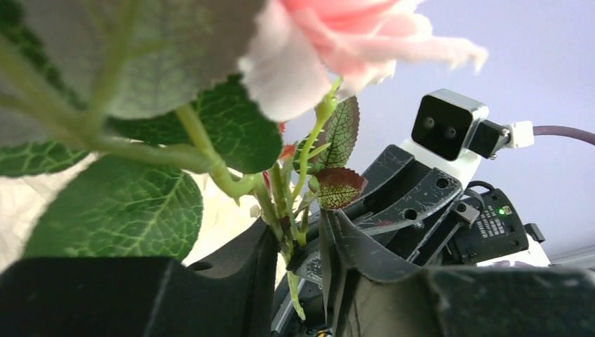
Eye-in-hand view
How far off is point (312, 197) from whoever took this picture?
It's about 129 millimetres away.
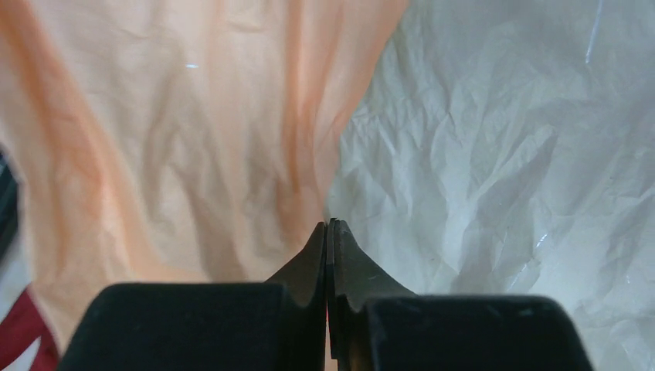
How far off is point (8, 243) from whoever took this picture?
It's about 195 millimetres away.
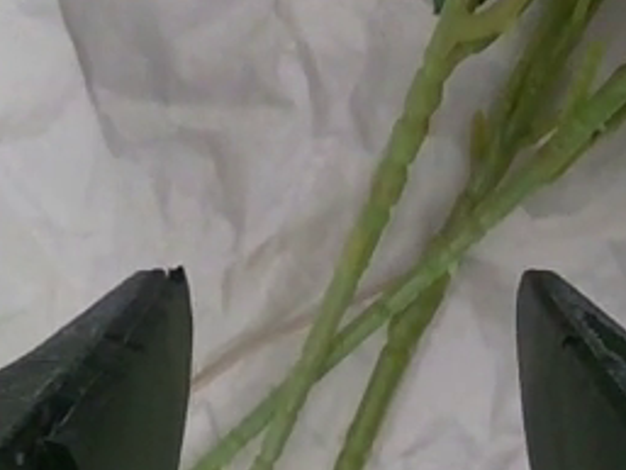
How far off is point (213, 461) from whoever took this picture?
It's about 241 millimetres away.
